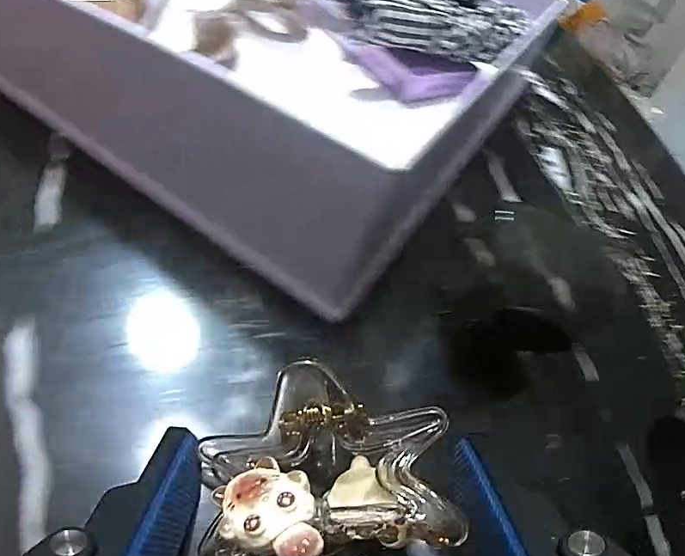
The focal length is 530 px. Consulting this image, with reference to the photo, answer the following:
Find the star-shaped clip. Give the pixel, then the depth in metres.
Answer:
(324, 494), 0.100 metres

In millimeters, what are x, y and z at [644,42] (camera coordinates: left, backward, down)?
(-1250, -1768, -982)

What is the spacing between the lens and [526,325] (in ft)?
0.579

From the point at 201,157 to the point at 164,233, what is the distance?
0.101 ft

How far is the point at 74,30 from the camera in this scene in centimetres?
13.4

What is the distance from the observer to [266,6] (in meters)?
0.223

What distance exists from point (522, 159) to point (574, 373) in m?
0.110

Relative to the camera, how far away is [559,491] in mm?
142

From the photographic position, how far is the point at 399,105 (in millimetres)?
226

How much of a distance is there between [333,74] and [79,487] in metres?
0.195

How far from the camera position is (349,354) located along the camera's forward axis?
0.496 feet

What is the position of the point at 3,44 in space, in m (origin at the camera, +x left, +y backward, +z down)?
(0.129, -0.158, -0.092)

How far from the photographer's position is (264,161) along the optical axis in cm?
13.0

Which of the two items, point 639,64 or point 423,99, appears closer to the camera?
point 423,99

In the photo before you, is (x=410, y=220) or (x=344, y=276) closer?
(x=344, y=276)

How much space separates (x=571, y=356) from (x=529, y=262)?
0.041 m

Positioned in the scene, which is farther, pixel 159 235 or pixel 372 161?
pixel 159 235

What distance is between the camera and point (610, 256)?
21.3 cm
